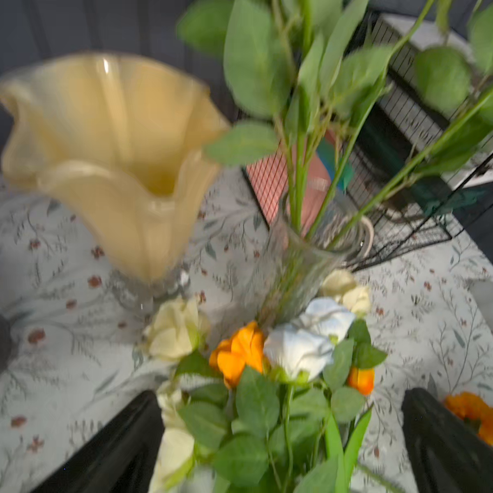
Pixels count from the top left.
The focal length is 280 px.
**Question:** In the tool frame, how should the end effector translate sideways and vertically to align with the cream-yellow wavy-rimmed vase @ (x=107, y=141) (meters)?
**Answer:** 0.146 left and 0.057 up

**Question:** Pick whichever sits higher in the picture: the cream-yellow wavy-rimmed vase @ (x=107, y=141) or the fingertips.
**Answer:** the cream-yellow wavy-rimmed vase @ (x=107, y=141)

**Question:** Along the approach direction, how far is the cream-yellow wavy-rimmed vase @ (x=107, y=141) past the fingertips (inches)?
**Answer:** 7.3

